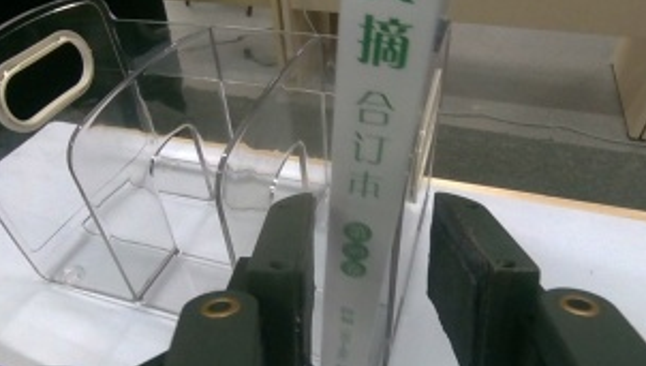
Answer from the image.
How much distance separates the camera from the white book near column 381, row 71 (centimeters)? Tell me briefly.
=> It's roughly 8.3 centimeters from the lens.
How much distance separates the camera from the spot at pixel column 634, row 347 (centimeters)? Tell me briefly.
=> It's roughly 5.9 centimeters from the lens.
How much distance separates the camera from the spot at pixel column 486, row 294 (centimeters)? Tell me briefly.
=> It's roughly 7.4 centimeters from the lens.
How much distance separates the camera from the spot at pixel column 505, row 123 (centimeters)? Tell me briefly.
=> It's roughly 160.0 centimeters from the lens.
How much distance separates the camera from the spot at pixel column 45, row 294 (centimeters)? Tell me briefly.
=> It's roughly 30.5 centimeters from the lens.
How much distance separates the camera from the spot at pixel column 591, row 69 (centimeters)? Tell me briefly.
=> It's roughly 186.0 centimeters from the lens.
What's the camera depth reading for the spot at pixel column 187, row 255 (centimeters)? Tell me briefly.
=> Estimated at 31.9 centimeters.
